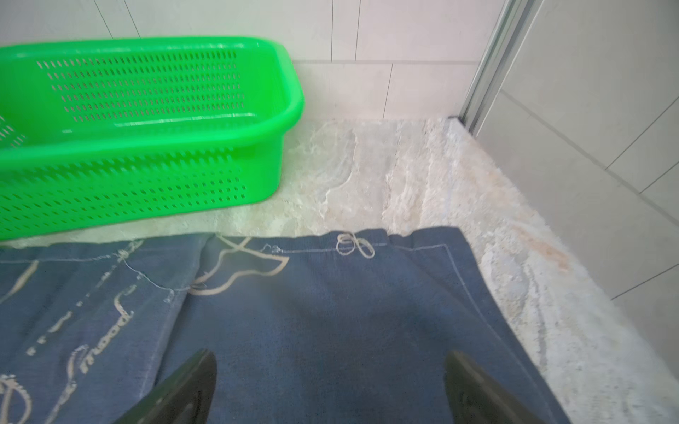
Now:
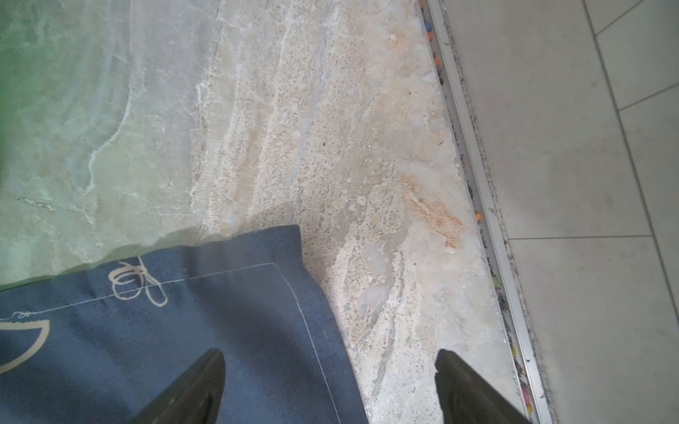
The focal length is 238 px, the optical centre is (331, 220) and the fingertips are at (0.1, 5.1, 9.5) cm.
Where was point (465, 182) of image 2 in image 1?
[557, 236]
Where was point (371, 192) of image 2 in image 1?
[495, 230]
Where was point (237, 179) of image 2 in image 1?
[410, 212]
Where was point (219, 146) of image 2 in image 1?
[398, 197]
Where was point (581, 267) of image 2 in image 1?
out of view
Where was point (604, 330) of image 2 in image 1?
out of view
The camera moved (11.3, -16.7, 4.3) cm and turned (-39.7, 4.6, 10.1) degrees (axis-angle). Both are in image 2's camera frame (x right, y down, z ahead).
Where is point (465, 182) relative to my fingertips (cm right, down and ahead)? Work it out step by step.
Match in image 1: (557, 236)
Lens distortion: small
With the camera's turn undone = (557, 236) rotated by (39.7, -4.6, -10.1) degrees = (565, 2)
Parallax in y = 2 - 182 = -180 px
Pixels from centre = 2 - 220 = -218 px
Depth = (focal length · move down - pixels from centre · move ahead) / parallax = (238 · (-16.7) - (-218) · 4.3) / (-180) = (-3974.6 - (-937.4)) / (-180) = -3037.2 / (-180) = 16.9 cm
Right of the camera ≈ 9.6 cm
Down from the camera ≈ -2.5 cm
Offset = (right, down, depth) - fingertips = (9.6, -2.5, 16.9) - (0.1, 5.1, 9.5) = (9.5, -7.6, 7.4) cm
Is that point where the fingertips would close? no
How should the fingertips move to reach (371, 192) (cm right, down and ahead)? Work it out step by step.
Match in image 1: (495, 230)
Lens distortion: small
With the camera's turn undone = (495, 230) rotated by (39.7, -4.6, -10.1) degrees = (494, 5)
Parallax in y = 5 - 192 = -187 px
Pixels from centre = 5 - 220 = -215 px
Depth = (focal length · move down - pixels from centre · move ahead) / parallax = (238 · (-16.7) - (-215) · 4.3) / (-187) = (-3974.6 - (-924.5)) / (-187) = -3050.1 / (-187) = 16.3 cm
Right of the camera = (x - centre x) · depth / focal length = (371 - 331) · 16.3 / 238 = 2.7 cm
Down from the camera = (y - centre y) · depth / focal length = (192 - 220) · 16.3 / 238 = -1.9 cm
Offset = (right, down, depth) - fingertips = (2.7, -1.9, 16.3) - (0.1, 5.1, 9.5) = (2.6, -7.0, 6.8) cm
Is that point where the fingertips would close? no
